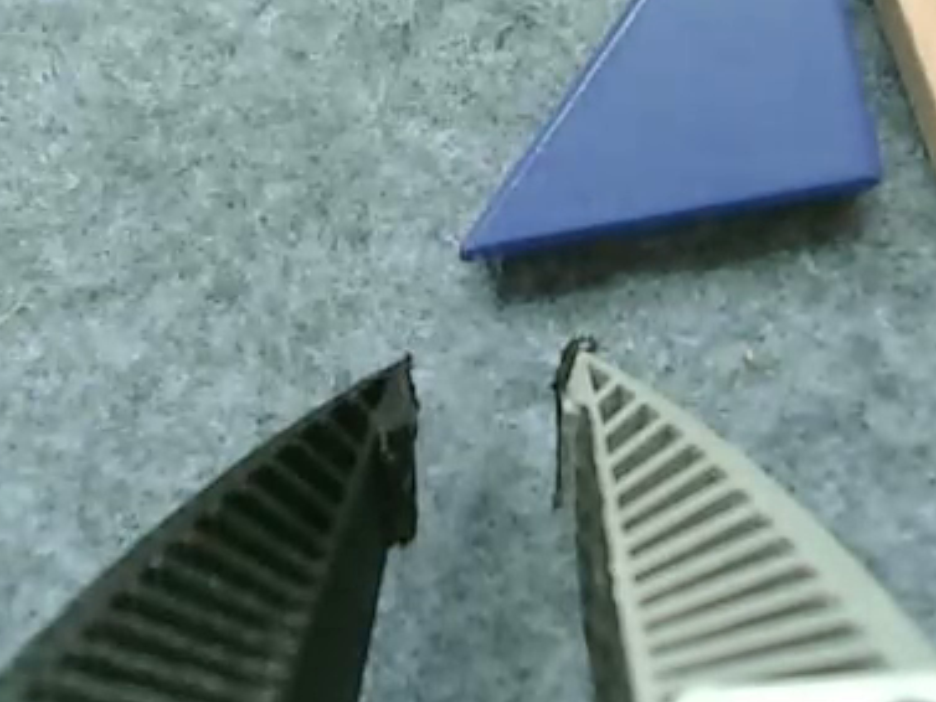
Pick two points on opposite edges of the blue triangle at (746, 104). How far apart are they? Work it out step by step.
Real size ~ 3.3 cm
Edges: (620, 16), (864, 187)
Apparent size = sqrt((864 - 620)**2 + (187 - 16)**2) = 298 px
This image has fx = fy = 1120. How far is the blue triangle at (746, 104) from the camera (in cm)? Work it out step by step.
Depth = focal length * real size / apparent size = 1120 * 3.3 / 298 = 12.4 cm
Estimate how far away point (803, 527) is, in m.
0.089
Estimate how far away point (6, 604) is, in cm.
14.3
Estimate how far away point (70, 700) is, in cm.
8.2
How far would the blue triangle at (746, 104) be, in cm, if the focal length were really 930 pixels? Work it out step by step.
Depth = focal length * real size / apparent size = 930 * 3.3 / 298 = 10.3 cm
